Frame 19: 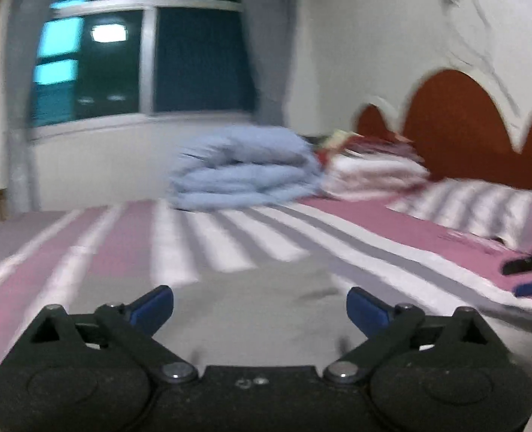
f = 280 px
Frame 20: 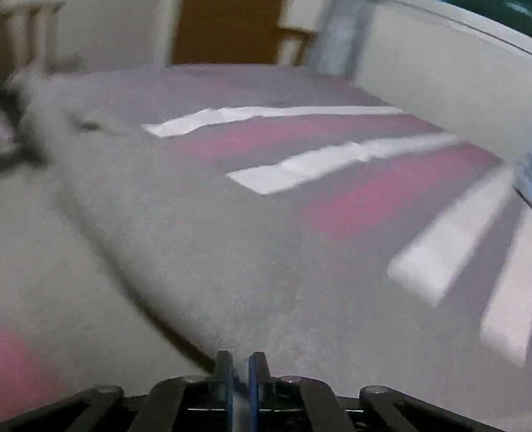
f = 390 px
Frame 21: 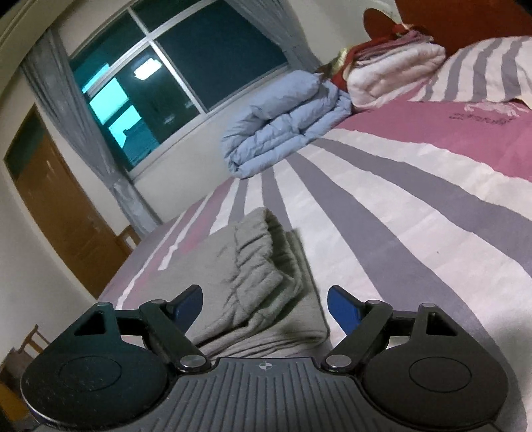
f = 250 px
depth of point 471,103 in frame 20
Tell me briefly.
Maybe 146 cm.

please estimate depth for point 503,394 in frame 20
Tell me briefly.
That's 24 cm.

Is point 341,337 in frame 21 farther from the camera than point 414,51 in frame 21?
no

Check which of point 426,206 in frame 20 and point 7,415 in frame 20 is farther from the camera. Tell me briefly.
Point 426,206 in frame 20 lies farther out.

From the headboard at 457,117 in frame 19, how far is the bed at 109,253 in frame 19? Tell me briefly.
My estimate is 135 cm.

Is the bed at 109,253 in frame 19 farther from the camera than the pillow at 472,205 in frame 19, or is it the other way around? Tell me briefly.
I'd go with the pillow.

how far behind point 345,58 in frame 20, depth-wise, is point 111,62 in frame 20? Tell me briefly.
Close to 46 cm.

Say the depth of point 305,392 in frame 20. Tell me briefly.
9 cm or so.

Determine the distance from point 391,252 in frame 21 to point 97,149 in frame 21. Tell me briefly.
I'd say 207 cm.

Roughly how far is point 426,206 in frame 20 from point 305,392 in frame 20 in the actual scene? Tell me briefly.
~49 cm

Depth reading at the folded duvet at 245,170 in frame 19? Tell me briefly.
I'd estimate 98 cm.

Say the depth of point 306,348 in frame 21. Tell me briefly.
Point 306,348 in frame 21 sits about 19 cm away.

